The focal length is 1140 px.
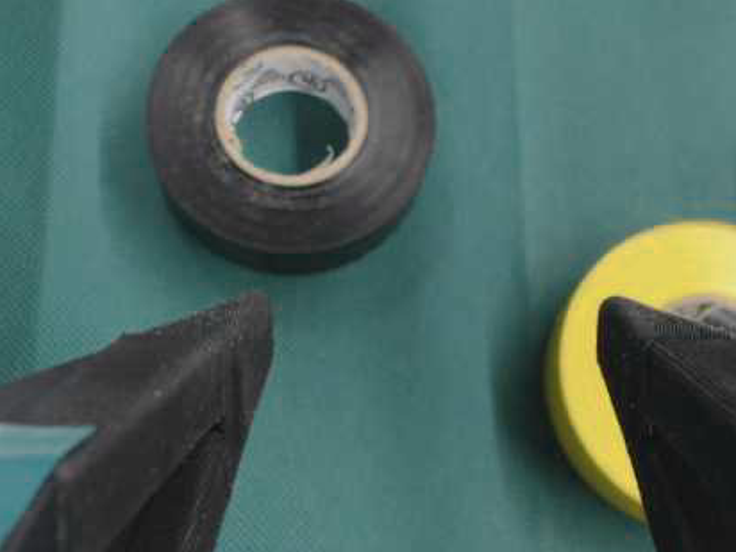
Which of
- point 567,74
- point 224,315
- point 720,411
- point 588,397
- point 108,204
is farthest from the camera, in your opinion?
point 567,74

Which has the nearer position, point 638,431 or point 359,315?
point 638,431

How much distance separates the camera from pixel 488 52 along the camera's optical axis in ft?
0.991

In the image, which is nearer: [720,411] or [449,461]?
[720,411]

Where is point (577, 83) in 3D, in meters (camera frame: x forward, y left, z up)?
(0.302, -0.056, 0.052)

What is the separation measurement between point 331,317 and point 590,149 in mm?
82

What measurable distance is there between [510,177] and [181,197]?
0.277 ft

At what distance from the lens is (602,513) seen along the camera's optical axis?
268 mm

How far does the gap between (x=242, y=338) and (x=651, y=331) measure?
5.3cm

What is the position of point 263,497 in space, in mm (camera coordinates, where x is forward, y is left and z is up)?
(262, 24, -51)

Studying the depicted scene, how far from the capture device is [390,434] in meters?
0.269

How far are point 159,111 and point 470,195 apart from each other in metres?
0.080

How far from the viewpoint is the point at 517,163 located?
11.55 inches

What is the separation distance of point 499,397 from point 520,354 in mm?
12

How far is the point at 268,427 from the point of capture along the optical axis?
0.267 metres

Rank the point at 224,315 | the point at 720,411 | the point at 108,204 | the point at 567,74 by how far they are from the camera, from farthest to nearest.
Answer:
the point at 567,74
the point at 108,204
the point at 224,315
the point at 720,411

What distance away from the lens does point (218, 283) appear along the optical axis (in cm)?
27.7

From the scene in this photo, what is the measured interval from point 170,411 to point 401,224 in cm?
16.8

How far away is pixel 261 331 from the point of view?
0.161m

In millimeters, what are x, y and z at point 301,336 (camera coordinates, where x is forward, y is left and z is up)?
(275, 16, -15)

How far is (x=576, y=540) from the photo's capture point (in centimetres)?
26.6

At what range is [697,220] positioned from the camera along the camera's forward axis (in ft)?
0.961

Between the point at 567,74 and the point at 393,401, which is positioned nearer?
the point at 393,401
